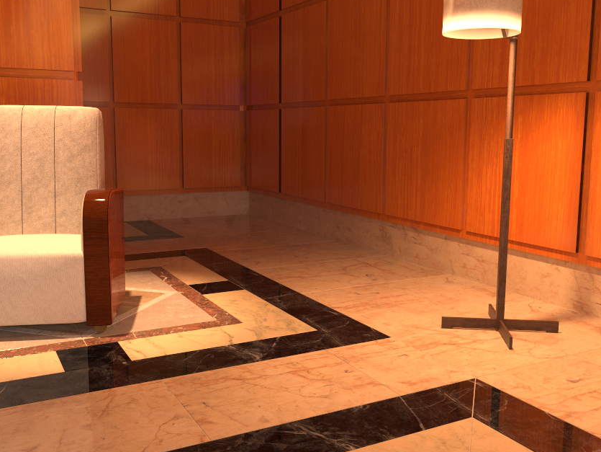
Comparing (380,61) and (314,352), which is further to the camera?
(380,61)

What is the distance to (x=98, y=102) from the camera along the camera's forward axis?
18.7 ft

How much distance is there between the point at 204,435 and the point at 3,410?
66cm

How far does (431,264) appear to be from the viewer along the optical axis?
13.3ft

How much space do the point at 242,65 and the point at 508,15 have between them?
4242 millimetres

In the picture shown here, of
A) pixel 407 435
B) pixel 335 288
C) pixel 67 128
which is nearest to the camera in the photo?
pixel 407 435

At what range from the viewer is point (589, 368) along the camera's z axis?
7.71ft

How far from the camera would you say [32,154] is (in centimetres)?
296

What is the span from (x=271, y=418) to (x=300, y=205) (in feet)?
12.2

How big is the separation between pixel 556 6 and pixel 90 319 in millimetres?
2564

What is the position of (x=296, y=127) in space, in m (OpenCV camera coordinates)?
(-0.03, -0.83, 5.41)

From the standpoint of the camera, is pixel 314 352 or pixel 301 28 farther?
pixel 301 28

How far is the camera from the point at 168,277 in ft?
12.3

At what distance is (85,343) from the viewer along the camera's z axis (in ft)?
8.54

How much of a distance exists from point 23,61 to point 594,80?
9.39 feet

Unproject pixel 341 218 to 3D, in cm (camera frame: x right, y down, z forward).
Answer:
(32, -6, 497)

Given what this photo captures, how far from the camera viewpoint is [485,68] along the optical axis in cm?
344

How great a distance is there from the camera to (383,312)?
3052 mm

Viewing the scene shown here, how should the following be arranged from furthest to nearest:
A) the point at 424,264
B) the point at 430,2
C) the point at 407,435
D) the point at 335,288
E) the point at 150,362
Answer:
the point at 424,264
the point at 430,2
the point at 335,288
the point at 150,362
the point at 407,435

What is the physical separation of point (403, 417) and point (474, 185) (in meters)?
1.94

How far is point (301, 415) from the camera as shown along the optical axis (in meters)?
1.95

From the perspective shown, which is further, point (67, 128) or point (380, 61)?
point (380, 61)

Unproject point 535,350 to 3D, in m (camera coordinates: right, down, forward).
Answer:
(0.93, 0.50, 2.53)
